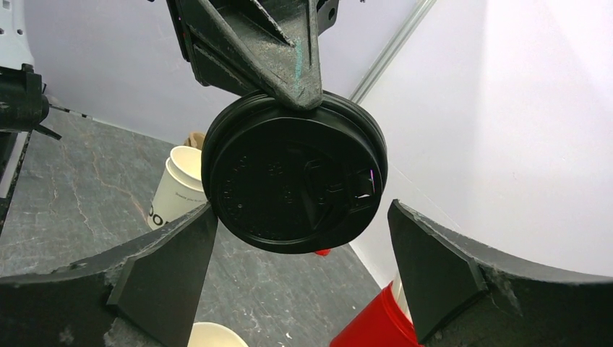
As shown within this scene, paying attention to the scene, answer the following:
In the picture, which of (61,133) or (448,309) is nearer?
(448,309)

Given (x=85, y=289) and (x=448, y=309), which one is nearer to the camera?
(x=85, y=289)

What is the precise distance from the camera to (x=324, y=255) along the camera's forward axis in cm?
73.7

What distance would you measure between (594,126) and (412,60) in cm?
45.7

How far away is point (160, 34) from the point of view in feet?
2.177

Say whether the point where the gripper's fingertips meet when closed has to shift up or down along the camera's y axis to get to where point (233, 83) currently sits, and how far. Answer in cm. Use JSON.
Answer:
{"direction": "up", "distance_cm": 6.0}

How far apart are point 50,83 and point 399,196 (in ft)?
2.721

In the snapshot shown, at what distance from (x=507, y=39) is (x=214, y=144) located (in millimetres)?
828

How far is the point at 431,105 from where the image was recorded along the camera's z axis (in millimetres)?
820

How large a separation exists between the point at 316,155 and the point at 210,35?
0.071 m

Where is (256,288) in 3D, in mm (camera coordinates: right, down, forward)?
(-80, 190, 518)

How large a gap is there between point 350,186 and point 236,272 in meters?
0.441

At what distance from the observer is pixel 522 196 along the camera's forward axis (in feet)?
2.077

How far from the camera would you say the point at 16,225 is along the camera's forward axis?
370mm

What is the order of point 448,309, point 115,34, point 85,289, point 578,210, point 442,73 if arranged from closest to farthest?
1. point 85,289
2. point 448,309
3. point 578,210
4. point 115,34
5. point 442,73

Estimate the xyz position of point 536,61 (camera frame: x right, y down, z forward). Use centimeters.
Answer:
(49.6, -24.2, 66.4)

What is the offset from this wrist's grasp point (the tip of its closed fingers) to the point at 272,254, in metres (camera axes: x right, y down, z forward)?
(-0.062, 0.143, 0.471)

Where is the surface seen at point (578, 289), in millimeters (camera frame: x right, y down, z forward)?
(41, 17, 47)

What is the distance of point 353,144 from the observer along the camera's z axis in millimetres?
122

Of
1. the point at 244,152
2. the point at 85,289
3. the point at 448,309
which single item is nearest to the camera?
the point at 85,289

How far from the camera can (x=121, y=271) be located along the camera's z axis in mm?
74

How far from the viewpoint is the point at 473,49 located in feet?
2.514

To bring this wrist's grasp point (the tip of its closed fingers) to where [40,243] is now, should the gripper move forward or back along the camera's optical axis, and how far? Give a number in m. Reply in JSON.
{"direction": "forward", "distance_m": 0.219}

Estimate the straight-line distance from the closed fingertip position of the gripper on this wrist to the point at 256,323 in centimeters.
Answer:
37.7

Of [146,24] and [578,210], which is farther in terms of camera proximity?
[146,24]

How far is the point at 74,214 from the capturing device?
427 millimetres
